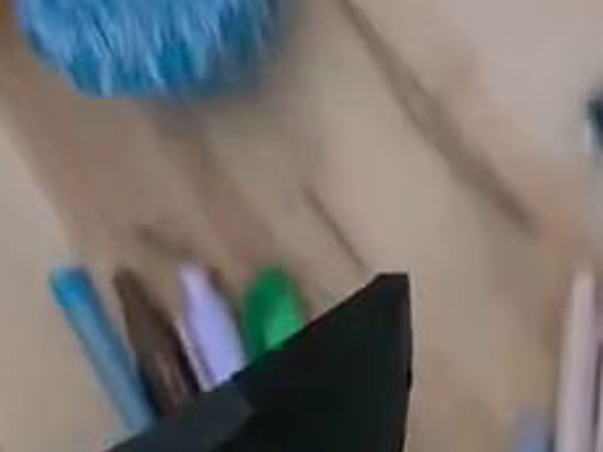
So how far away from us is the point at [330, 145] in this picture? 0.237 m.
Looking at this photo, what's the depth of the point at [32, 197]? 0.267 m.
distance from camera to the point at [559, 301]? 0.223 m.
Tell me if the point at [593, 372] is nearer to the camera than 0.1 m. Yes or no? No.
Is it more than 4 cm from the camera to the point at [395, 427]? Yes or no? Yes.
